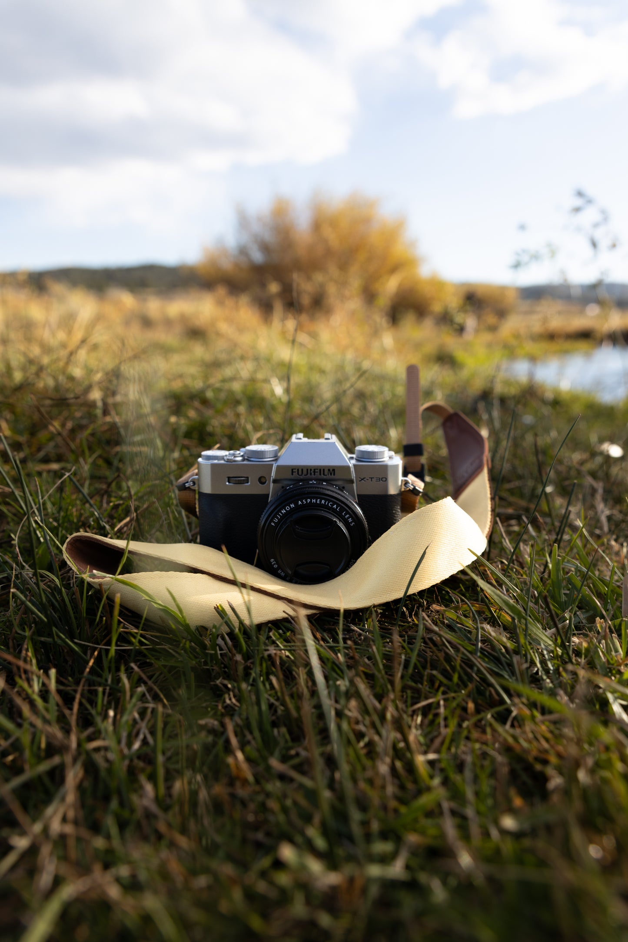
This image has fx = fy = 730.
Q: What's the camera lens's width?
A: 2.4 inches
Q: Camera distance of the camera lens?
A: 16.2 inches
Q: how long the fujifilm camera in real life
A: 4.8 inches
